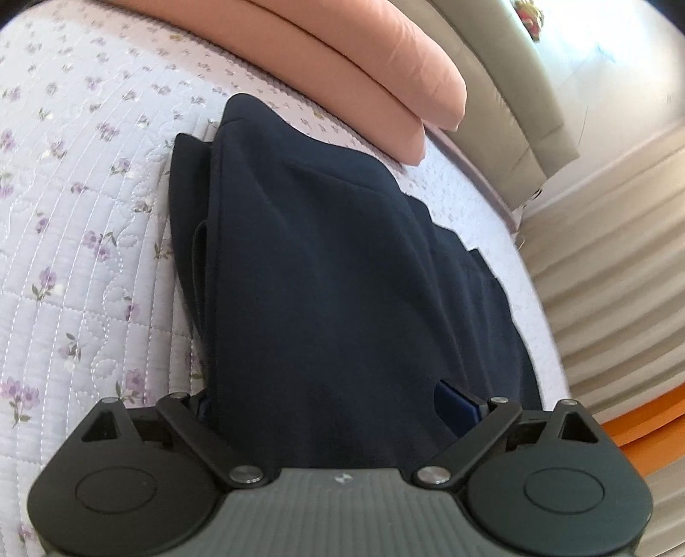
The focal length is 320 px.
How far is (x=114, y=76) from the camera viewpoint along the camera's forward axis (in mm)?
156

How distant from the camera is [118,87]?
6.16 inches

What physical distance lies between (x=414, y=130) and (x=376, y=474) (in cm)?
57.0

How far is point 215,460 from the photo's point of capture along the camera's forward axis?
2.53 inches

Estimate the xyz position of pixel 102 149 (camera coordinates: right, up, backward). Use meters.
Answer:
(-0.139, 0.089, -0.134)

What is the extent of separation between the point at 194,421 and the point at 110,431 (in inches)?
1.22

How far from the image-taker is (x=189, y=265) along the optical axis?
146mm

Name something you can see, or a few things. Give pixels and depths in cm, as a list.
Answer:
- floral quilt [78,214]: 11.2 cm

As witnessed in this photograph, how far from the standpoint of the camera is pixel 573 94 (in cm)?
110.1

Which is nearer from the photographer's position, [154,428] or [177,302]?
[154,428]

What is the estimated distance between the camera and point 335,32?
1.081 ft

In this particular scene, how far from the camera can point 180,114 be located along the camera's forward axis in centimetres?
19.3

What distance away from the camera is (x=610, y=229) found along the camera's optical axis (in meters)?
1.332

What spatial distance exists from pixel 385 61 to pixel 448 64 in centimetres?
13.9

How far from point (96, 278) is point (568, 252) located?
6.668ft

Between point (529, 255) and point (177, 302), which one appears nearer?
point (177, 302)

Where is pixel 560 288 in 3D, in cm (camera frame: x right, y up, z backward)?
(125.0, 7.3, -150.5)

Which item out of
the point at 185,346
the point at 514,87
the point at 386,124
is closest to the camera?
the point at 185,346
